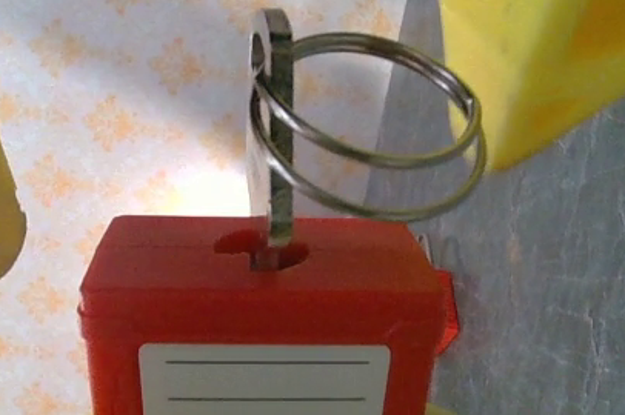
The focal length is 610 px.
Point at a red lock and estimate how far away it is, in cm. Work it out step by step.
Position in the image: (257, 395)
Opposite edges: (93, 400), (425, 400)
Size in the image = 425 - 93 = 332 px
Physical size ≈ 3.6 cm
Depth = focal length × physical size / size in the image = 610 × 3.6 / 332 = 6.6 cm
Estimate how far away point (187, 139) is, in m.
0.648
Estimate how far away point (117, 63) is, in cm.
62.5
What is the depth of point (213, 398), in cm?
6.4
